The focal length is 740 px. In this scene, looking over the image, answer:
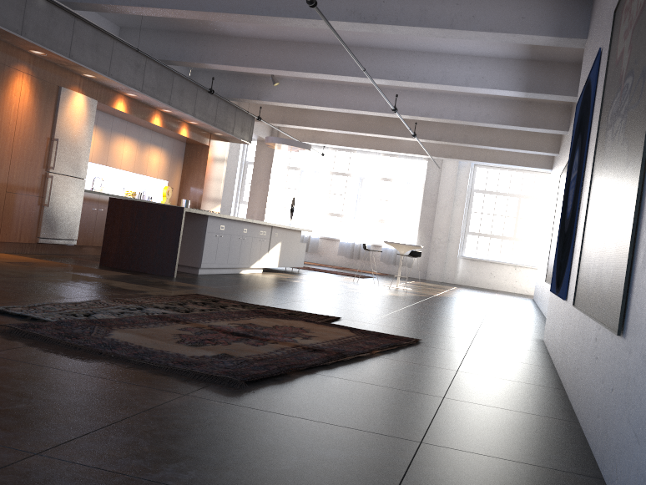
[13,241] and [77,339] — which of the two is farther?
[13,241]

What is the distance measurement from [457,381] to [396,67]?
783cm

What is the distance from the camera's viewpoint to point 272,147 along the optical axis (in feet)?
53.8

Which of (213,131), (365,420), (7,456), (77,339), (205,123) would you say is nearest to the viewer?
(7,456)

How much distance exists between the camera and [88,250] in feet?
39.7

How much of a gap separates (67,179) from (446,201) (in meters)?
13.9

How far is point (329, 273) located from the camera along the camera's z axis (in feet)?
58.5

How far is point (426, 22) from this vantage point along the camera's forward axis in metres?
8.75

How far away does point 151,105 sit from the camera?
1316 centimetres

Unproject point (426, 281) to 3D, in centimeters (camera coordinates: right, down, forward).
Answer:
(297, 113, 2123)

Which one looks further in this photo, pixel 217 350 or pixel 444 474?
pixel 217 350

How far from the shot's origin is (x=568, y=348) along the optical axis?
17.3 ft

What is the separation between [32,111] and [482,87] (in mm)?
6604

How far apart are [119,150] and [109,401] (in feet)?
36.1

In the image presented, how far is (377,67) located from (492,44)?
195 cm

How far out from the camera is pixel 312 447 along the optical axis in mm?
2872

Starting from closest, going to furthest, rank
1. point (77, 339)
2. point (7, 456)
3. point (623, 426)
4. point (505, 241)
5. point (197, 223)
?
point (7, 456) < point (623, 426) < point (77, 339) < point (197, 223) < point (505, 241)

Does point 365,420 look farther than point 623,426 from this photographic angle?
Yes

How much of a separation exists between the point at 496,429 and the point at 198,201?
1298cm

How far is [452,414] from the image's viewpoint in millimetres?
3815

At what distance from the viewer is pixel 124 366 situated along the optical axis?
389 cm

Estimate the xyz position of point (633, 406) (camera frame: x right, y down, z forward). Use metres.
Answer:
(1.10, 0.58, 2.59)

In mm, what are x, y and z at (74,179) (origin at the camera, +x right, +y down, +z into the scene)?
(-3755, -948, 11267)
